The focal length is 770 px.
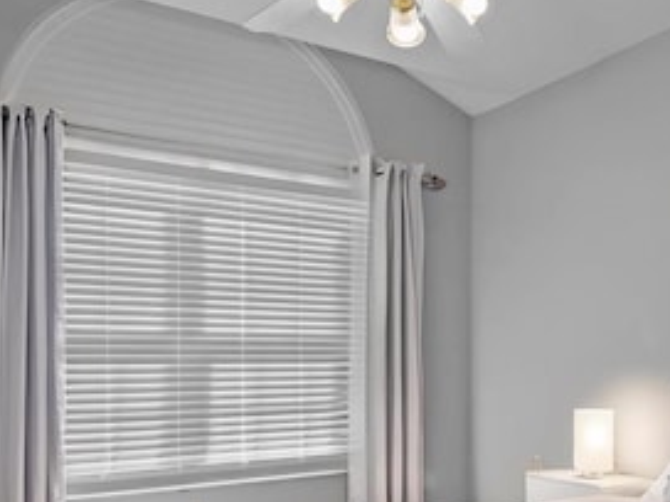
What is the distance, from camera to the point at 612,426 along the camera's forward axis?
141 inches

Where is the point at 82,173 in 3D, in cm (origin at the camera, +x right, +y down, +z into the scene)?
(-118, -35, 414)

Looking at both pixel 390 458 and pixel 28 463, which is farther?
pixel 390 458

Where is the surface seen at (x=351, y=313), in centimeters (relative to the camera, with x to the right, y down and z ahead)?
(11, 38, 463)

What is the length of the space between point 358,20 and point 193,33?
1.06 m

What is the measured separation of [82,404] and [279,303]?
113cm

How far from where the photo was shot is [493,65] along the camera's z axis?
4225 millimetres

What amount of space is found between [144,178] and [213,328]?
2.75ft

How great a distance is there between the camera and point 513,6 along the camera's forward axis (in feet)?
11.6

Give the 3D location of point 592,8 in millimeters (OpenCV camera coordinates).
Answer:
(1179, -1098, 3488)

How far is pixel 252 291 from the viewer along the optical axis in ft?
14.6

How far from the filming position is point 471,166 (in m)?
5.07

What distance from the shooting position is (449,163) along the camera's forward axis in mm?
4998

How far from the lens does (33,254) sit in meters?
3.92

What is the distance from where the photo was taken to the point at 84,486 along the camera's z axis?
13.1ft

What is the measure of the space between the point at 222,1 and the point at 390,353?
205 centimetres

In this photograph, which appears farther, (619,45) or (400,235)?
(400,235)

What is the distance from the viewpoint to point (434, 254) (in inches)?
192

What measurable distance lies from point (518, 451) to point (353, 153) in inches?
80.1

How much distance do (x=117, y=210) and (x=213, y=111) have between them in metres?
0.73
